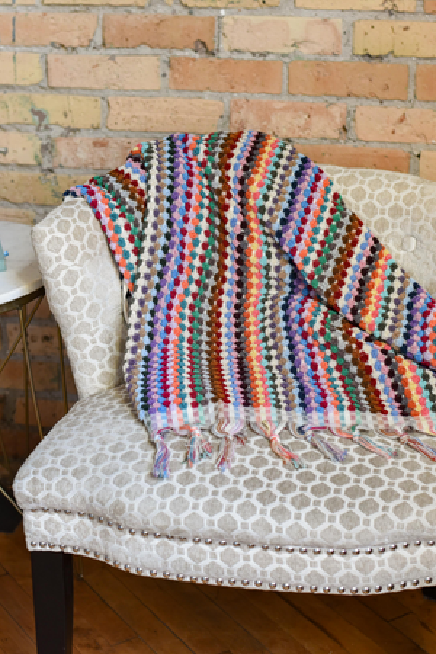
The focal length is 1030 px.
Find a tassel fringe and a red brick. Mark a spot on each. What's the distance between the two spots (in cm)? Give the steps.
Tassel fringe: pixel (276, 442), depth ≈ 142.6 cm
Red brick: pixel (349, 79), depth ≈ 178.9 cm
Gap in the image plane ≈ 60.8 cm
Depth gap = 178.9 - 142.6 = 36.3 cm
Distance = √(gap in the image plane² + depth gap²) = √(60.8² + 36.3²) = 70.8 cm
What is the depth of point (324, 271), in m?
1.61
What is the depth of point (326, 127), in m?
1.82
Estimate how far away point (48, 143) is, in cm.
192.1
